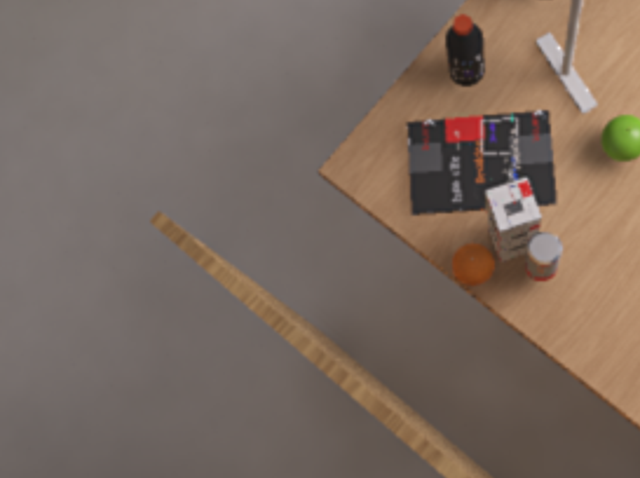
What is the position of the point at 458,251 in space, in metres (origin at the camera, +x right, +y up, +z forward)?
(0.227, -0.021, 1.440)

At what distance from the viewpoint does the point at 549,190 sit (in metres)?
1.48

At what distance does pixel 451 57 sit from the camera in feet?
4.84

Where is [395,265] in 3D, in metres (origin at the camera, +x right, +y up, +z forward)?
(0.195, -0.070, 2.273)

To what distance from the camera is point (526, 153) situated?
150.2 cm

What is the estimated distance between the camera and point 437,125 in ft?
5.08

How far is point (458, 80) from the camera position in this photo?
155.0 centimetres

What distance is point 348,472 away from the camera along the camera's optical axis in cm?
216.8

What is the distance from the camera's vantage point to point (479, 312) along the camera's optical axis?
2.20 metres

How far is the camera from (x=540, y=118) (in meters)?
1.51

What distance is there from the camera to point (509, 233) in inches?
51.45
